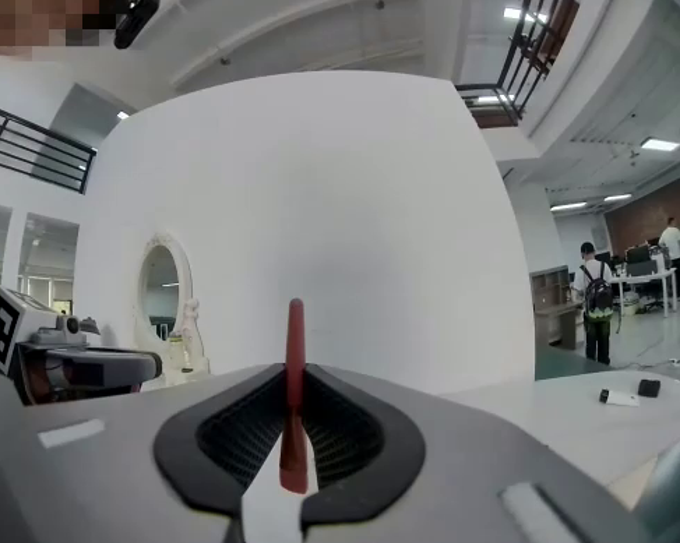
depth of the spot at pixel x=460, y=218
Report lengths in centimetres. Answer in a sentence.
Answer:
In camera coordinates, the spot at pixel x=460, y=218 has a depth of 71.5cm.
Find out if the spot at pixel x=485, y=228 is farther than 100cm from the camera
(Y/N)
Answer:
N
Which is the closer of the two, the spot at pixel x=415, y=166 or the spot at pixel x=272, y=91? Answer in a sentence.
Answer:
Of the two, the spot at pixel x=415, y=166 and the spot at pixel x=272, y=91, the one nearest the camera is the spot at pixel x=415, y=166.
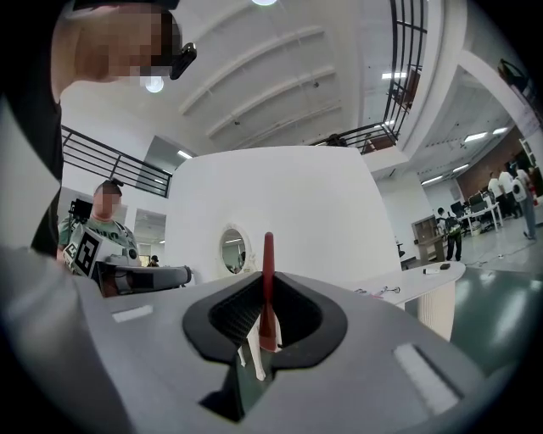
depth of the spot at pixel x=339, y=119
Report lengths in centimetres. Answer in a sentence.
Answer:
In camera coordinates, the spot at pixel x=339, y=119 has a depth of 450.0cm.
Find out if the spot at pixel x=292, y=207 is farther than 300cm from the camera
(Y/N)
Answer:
N
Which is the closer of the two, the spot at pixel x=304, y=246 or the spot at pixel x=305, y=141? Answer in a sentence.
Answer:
Of the two, the spot at pixel x=304, y=246 and the spot at pixel x=305, y=141, the one nearest the camera is the spot at pixel x=304, y=246.
